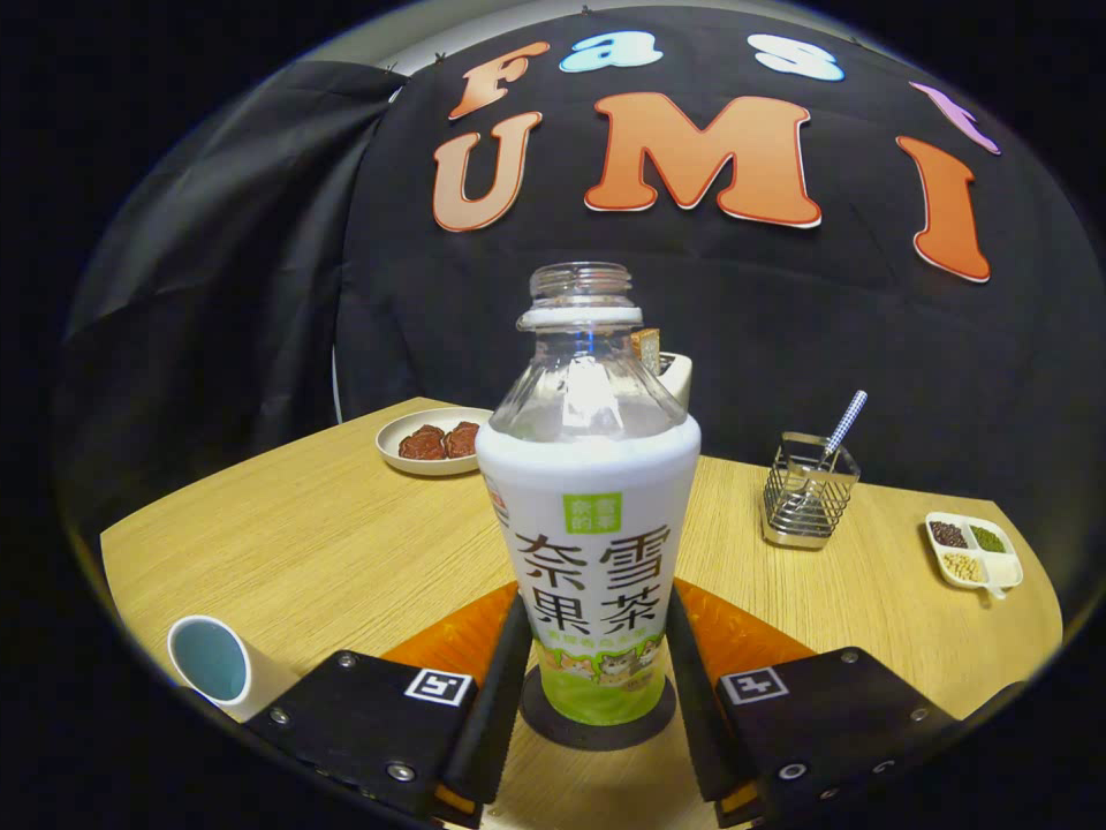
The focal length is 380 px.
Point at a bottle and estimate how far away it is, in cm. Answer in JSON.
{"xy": [588, 436], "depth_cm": 7.9}
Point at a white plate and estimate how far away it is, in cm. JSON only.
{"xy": [449, 416], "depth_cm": 55.7}
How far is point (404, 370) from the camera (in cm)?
77.1
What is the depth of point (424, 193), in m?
0.58
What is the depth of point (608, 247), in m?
0.47
